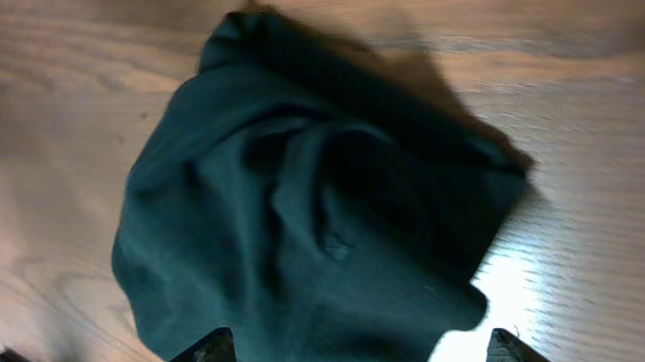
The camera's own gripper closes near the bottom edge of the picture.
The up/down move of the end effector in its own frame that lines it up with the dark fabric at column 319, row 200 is 1.1 centimeters up.
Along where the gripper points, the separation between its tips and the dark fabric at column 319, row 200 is 7.4 centimeters.
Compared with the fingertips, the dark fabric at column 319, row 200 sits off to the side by 1.7 centimeters left.
